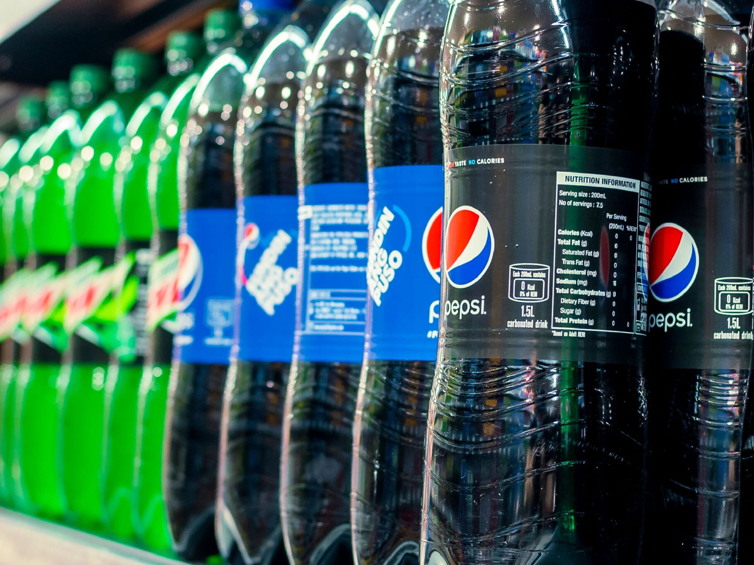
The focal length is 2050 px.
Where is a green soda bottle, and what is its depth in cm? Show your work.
Position in the image: (161, 294)
Opposite edges: (144, 544), (182, 32)
Size in pixels = sqrt((182 - 144)^2 + (544 - 32)^2) = 513 px
Real size ≈ 30.9 cm
Depth = focal length * real size / size in pixels = 2050 * 30.9 / 513 = 123.5 cm
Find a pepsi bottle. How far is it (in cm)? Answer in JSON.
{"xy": [541, 270], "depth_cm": 78.8}
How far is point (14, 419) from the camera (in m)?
1.521
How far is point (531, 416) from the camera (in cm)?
79.5
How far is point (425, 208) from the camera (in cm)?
88.6
